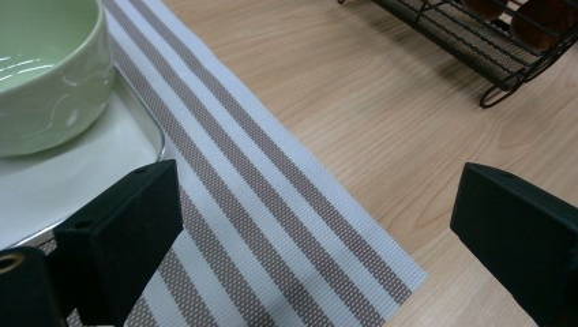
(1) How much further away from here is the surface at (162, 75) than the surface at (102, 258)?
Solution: About 178 mm
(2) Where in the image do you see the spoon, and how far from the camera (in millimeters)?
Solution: No spoon visible
